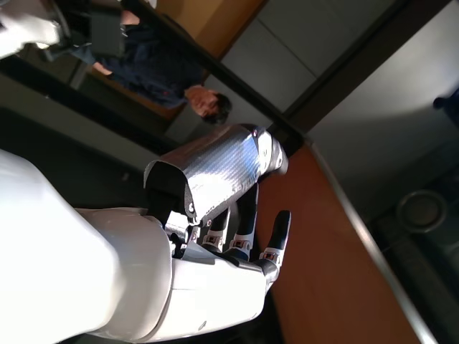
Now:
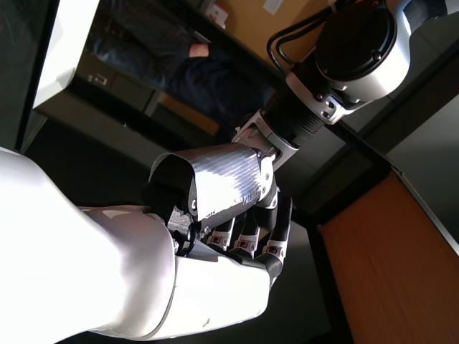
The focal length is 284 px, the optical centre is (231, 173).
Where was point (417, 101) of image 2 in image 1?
[338, 80]
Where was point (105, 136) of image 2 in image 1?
[26, 109]
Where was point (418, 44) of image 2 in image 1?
[339, 27]
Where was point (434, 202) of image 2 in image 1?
[351, 170]
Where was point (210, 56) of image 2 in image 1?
[141, 24]
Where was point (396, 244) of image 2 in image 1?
[304, 203]
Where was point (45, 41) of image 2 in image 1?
out of view
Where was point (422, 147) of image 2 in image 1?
[341, 122]
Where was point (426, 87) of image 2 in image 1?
[346, 68]
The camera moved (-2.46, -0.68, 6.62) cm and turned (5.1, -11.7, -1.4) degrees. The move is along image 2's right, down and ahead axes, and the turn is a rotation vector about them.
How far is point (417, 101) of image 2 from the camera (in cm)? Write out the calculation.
Match in image 1: (338, 80)
Lens distortion: small
With the camera's turn undone = (338, 80) rotated by (-5.1, 11.7, 1.4) degrees = (409, 103)
Shift in x = 409 - 417 = -8 px, too small to triangulate
Depth ≈ 205.8 cm
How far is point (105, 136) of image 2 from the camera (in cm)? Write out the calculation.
Match in image 1: (26, 109)
Lens distortion: small
With the camera's turn undone = (26, 109) rotated by (-5.1, 11.7, 1.4) degrees = (107, 137)
Shift in x = 107 - 105 = 2 px, too small to triangulate
Depth ≈ 200.1 cm
